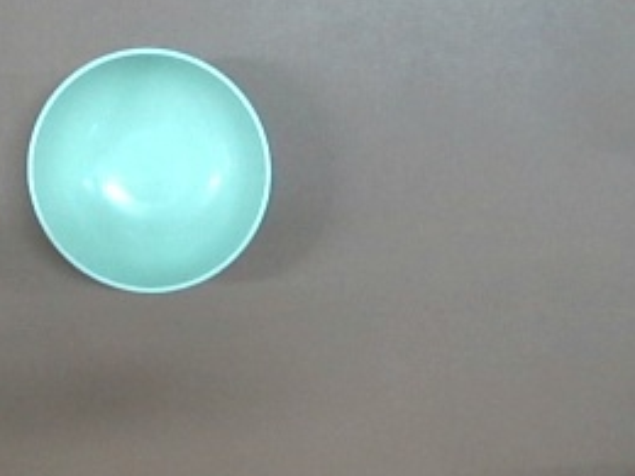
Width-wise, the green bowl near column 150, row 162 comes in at 5.5in.
